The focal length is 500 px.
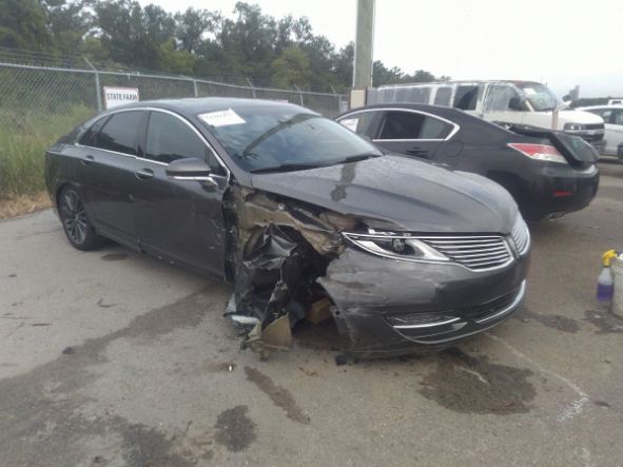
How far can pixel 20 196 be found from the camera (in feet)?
25.5

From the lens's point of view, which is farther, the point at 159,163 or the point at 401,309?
the point at 159,163

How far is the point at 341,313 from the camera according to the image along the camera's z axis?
284cm

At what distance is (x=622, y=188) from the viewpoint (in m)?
9.01

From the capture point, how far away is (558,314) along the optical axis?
380cm

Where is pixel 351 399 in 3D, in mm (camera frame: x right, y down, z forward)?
(222, 920, 2786)

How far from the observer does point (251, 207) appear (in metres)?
3.35

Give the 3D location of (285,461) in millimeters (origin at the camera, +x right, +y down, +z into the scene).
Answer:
(-124, 1063, 2333)

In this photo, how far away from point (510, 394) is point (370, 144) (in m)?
2.46

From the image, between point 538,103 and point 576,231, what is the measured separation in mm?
5887

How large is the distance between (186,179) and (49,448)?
197 cm

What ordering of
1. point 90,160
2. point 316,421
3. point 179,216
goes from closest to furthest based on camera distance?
point 316,421
point 179,216
point 90,160

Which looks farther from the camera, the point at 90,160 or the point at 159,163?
the point at 90,160

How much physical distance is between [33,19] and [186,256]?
118 feet

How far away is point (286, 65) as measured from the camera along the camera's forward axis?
159ft

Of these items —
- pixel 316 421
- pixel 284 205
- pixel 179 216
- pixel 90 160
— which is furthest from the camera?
pixel 90 160

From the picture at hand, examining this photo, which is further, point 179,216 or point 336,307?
point 179,216

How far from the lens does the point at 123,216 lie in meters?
4.54

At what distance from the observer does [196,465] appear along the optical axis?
2.31 meters

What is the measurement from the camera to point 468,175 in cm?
386

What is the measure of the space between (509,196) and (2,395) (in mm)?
3567

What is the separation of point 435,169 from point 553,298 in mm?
1462

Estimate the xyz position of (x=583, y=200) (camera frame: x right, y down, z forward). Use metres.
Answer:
(2.81, -0.34, 5.23)
